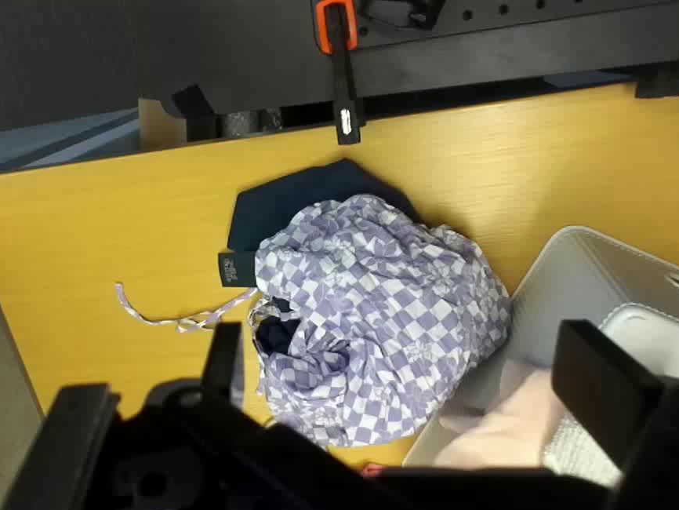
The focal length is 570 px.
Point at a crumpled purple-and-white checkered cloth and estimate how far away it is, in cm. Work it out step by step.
Location: (386, 305)
Endpoints: (271, 412), (441, 226)
Apparent size = sqrt((441 - 271)**2 + (412 - 226)**2) = 252 px
Actual size ~ 25.8 cm
Distance = focal length * actual size / apparent size = 570 * 25.8 / 252 = 58.4 cm
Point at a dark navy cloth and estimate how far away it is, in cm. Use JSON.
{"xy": [292, 197], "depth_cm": 60.2}
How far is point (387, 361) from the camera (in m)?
0.558
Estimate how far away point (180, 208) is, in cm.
63.8
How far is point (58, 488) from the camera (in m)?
0.084
